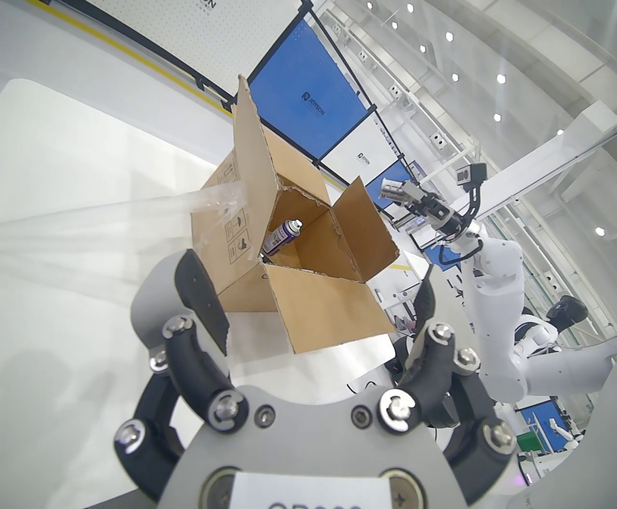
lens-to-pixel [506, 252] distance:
0.425 m
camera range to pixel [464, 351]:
0.079 m
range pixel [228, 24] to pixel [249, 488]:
2.613 m
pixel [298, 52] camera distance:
2.079 m
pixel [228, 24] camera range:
1.717 m
